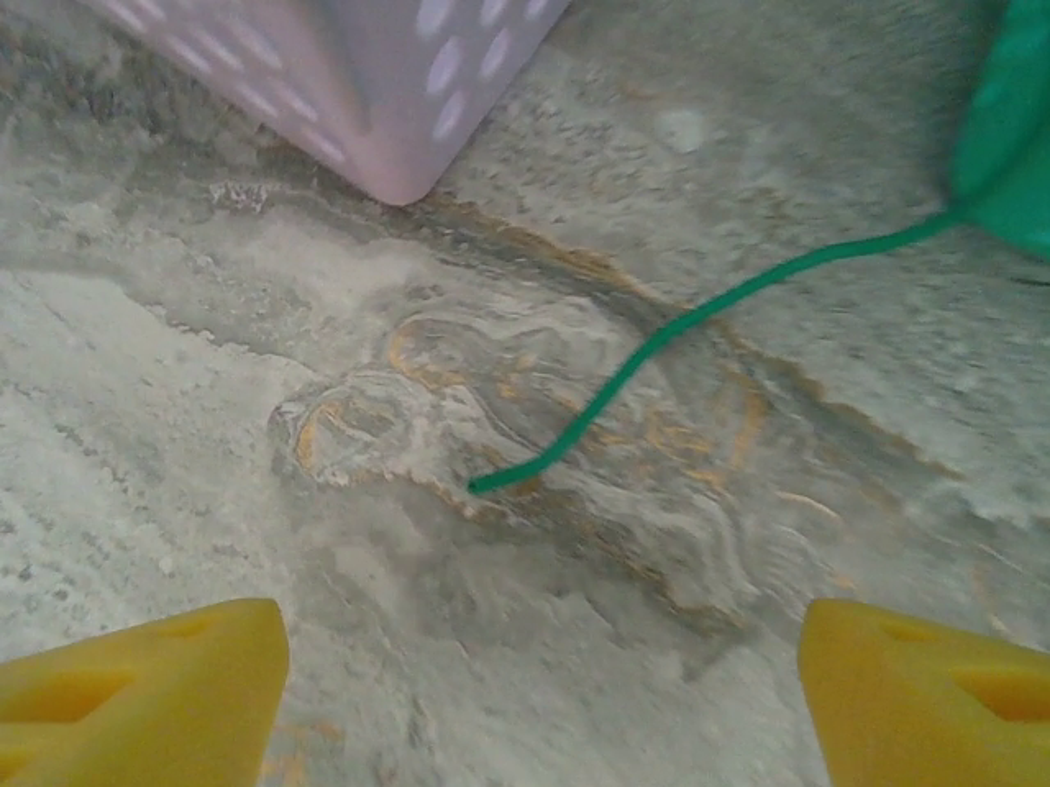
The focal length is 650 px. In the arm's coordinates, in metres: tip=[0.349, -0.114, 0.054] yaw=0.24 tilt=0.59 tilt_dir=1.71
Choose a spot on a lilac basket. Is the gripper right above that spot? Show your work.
Lilac basket: at (381, 86)
Going straight down, the gripper lands at: (529, 594)
Gap right in the image ~ -0.023 m
Gap up in the image ~ 0.075 m
Image right, in the arm's axes = (cos(yaw), sin(yaw)) = (cos(0.24), sin(0.24)) = (0.971, 0.238)
Image up, in the arm's axes = (-sin(yaw), cos(yaw)) = (-0.238, 0.971)
Move = gap right * image right + gap up * image up = -0.023 * (0.971, 0.238) + 0.075 * (-0.238, 0.971) = (-0.040, 0.067) m
New position = tip + move = (0.349, -0.114) + (-0.040, 0.067) = (0.309, -0.047) m
Distance to move = sqrt((-0.040)**2 + 0.067**2) = 0.078 m
Lined up (within 0.02 m)? 0.078 >= 0.02, so no
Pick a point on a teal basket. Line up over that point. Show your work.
Teal basket: at (1004, 143)
Going straight down, the gripper lands at: (529, 594)
Gap right in the image ~ 0.084 m
Gap up in the image ~ 0.082 m
Image right, in the arm's axes = (cos(yaw), sin(yaw)) = (cos(0.24), sin(0.24)) = (0.971, 0.238)
Image up, in the arm's axes = (-sin(yaw), cos(yaw)) = (-0.238, 0.971)
Move = gap right * image right + gap up * image up = 0.084 * (0.971, 0.238) + 0.082 * (-0.238, 0.971) = (0.062, 0.100) m
New position = tip + move = (0.349, -0.114) + (0.062, 0.100) = (0.411, -0.014) m
Distance to move = sqrt(0.062**2 + 0.100**2) = 0.118 m
Lined up already (within 0.02 m)? 0.118 >= 0.02, so no
